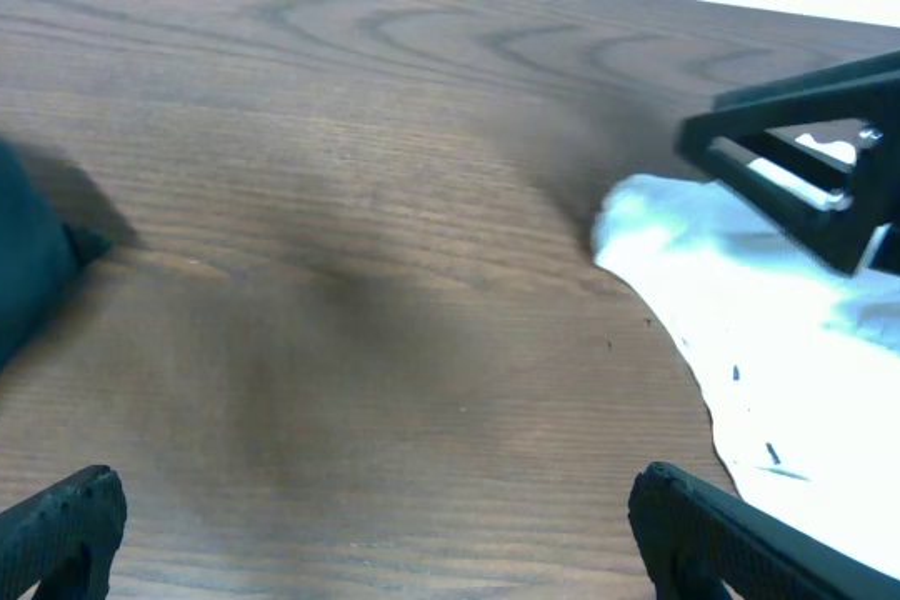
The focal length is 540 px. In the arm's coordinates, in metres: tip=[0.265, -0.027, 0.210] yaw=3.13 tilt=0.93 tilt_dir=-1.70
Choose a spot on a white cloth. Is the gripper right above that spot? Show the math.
White cloth: at (789, 332)
Spot straight below the gripper: (311, 542)
Offset right in the picture ≈ 0.337 m
Offset up in the picture ≈ 0.147 m
Picture right, in the arm's axes = (cos(yaw), sin(yaw)) = (cos(3.13), sin(3.13)) = (-1.000, 0.012)
Picture up, in the arm's axes = (-sin(yaw), cos(yaw)) = (-0.012, -1.000)
Move = offset right · picture right + offset up · picture up = 0.337 · (-1.000, 0.012) + 0.147 · (-0.012, -1.000) = (-0.339, -0.143) m
Target = tip + move = (0.265, -0.027) + (-0.339, -0.143) = (-0.074, -0.170) m
Length of the move = √((-0.339)² + (-0.143)²) = 0.368 m
Lined up (within 0.02 m)? 0.368 ≥ 0.02, so no
